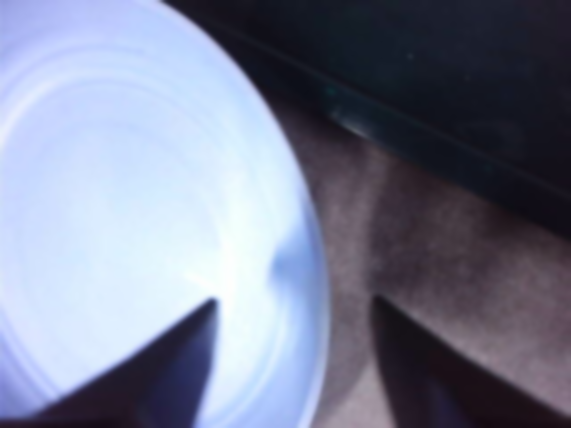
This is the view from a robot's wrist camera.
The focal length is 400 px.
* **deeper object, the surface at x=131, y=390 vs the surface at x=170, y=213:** surface at x=170, y=213
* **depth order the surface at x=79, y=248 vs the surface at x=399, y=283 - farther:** surface at x=79, y=248
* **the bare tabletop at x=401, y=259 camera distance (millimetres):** 126
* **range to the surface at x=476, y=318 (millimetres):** 120
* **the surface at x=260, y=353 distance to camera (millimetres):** 147
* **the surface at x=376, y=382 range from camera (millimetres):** 135
